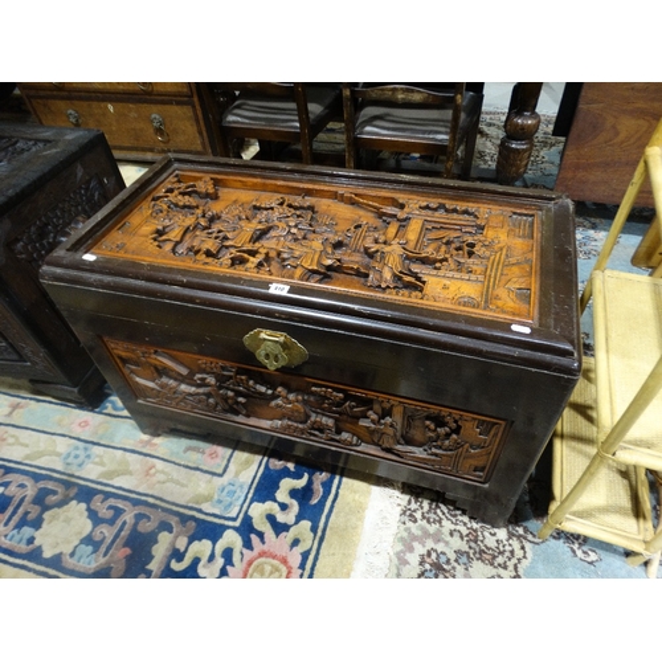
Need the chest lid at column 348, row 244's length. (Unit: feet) 3.1ft.
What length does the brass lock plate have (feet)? 0.4ft.
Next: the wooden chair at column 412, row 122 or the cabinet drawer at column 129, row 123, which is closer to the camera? The wooden chair.
